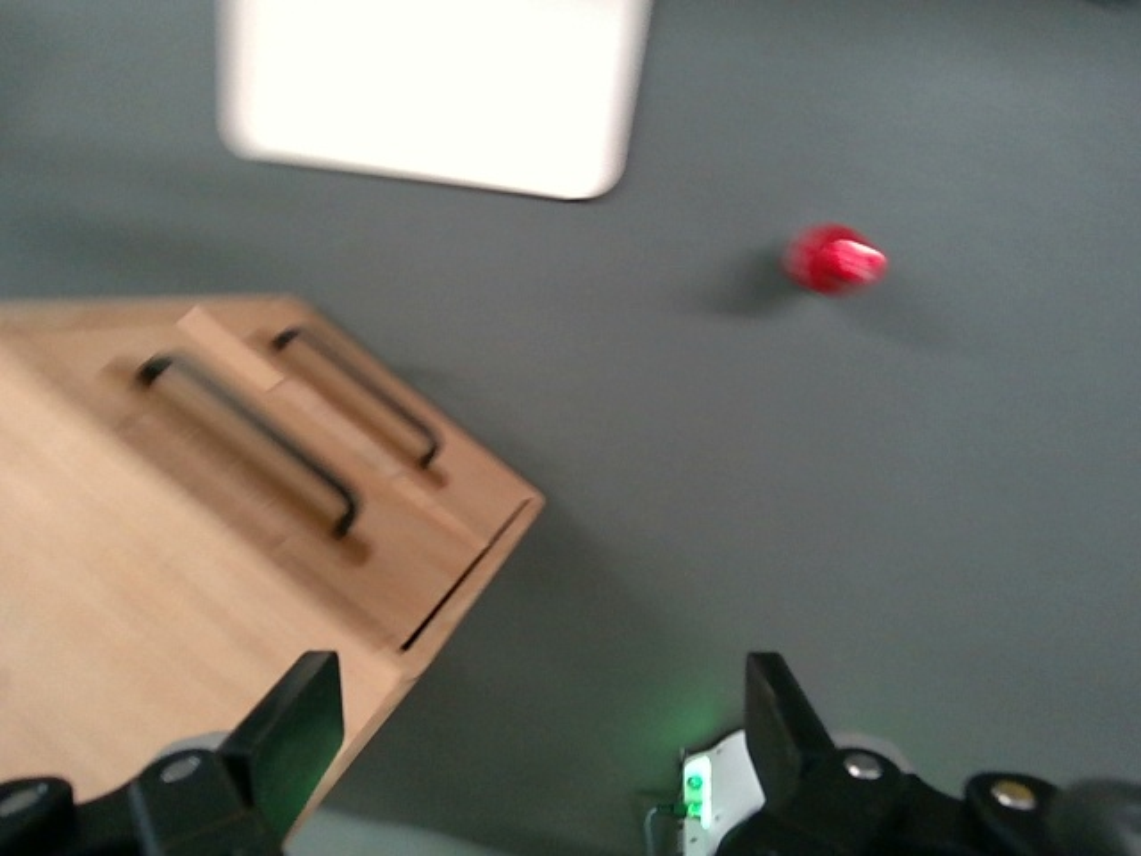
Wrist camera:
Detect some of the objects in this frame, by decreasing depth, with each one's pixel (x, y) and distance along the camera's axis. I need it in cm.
- white rectangular tray: [530, 97]; 61.6 cm
- red ball: [833, 259]; 50.6 cm
- wooden drawer cabinet: [198, 498]; 39.1 cm

